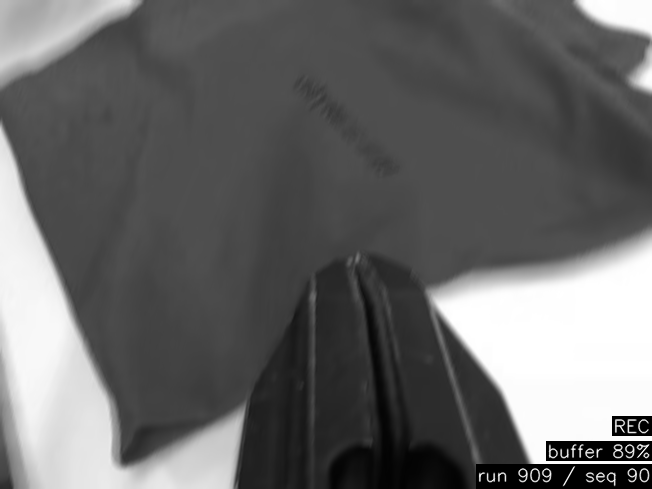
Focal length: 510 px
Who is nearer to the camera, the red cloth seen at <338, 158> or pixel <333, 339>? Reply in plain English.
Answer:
Looking at the red cloth seen at <338, 158> and pixel <333, 339>, the camera sits closer to pixel <333, 339>.
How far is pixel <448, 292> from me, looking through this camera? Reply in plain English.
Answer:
The distance from the camera to pixel <448, 292> is 13.8 cm.
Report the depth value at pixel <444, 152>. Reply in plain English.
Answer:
Measured from the camera, pixel <444, 152> is 15.7 cm away.
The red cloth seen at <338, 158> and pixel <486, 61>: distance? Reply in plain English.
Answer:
The estimated distance from pixel <486, 61> to the red cloth seen at <338, 158> is 6.2 cm.
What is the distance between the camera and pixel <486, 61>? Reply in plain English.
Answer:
The camera sees pixel <486, 61> at a depth of 17.0 cm.
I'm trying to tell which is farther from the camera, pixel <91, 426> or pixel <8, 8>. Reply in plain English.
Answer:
Out of pixel <91, 426> and pixel <8, 8>, the one further from the camera is pixel <8, 8>.
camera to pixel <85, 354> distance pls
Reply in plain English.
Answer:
Pixel <85, 354> sits 17.6 cm from the camera.
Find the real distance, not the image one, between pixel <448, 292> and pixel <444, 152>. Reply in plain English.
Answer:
The Euclidean distance from pixel <448, 292> to pixel <444, 152> measures 4.6 cm.
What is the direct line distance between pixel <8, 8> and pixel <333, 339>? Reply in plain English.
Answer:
The real-world distance between pixel <8, 8> and pixel <333, 339> is approximately 44.0 cm.
